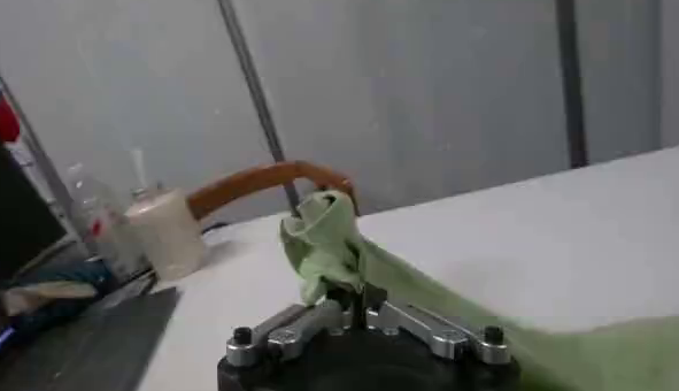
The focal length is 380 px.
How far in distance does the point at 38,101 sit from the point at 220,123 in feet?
3.04

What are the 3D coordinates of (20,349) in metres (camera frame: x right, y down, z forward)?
(-0.486, 0.233, 0.561)

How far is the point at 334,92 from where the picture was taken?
64.06 inches

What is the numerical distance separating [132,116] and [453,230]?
174.7 cm

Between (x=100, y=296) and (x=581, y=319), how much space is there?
0.72 m

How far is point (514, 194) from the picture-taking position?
56.8 centimetres

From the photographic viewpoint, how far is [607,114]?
4.925 feet

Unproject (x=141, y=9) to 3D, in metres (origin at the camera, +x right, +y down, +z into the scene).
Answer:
(-0.840, -0.787, 1.596)

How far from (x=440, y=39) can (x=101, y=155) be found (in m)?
1.70

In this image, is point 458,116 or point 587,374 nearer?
point 587,374

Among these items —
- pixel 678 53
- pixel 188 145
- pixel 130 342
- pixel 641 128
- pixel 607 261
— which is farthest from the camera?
pixel 188 145

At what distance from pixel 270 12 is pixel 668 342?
63.28 inches

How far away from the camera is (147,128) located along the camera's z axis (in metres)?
1.79

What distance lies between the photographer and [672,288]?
330 millimetres

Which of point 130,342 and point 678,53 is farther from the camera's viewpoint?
point 678,53

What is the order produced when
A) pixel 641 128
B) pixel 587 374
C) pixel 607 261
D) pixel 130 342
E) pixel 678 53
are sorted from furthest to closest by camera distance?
pixel 641 128 → pixel 678 53 → pixel 130 342 → pixel 607 261 → pixel 587 374

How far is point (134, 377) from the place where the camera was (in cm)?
41.9

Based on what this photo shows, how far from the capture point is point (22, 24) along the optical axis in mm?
1678

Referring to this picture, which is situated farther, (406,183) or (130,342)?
(406,183)

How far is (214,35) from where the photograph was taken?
1.60 meters

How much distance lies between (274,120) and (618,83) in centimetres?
138.3

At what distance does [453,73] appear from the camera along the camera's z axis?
153.6cm

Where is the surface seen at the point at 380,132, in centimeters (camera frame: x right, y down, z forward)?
(18.0, -27.2, 166.5)
